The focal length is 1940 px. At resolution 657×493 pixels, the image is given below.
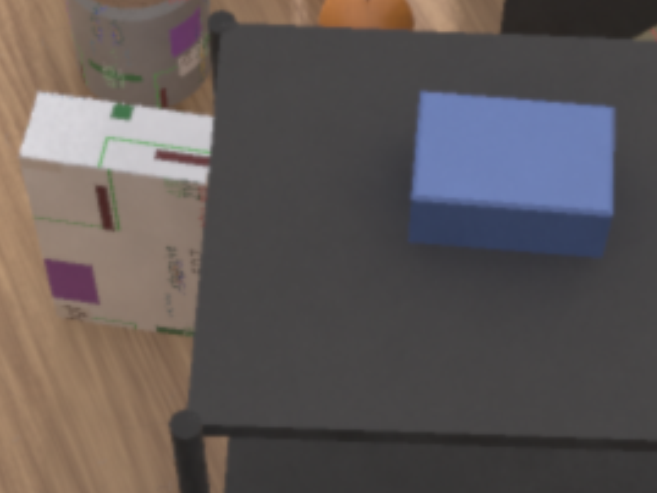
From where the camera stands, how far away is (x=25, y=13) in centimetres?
126.0

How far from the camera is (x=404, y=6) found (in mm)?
1206

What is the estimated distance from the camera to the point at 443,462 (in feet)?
2.858

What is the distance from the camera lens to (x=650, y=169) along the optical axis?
71.4 cm

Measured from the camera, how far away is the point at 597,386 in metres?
0.668

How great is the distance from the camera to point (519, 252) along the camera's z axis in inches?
27.38
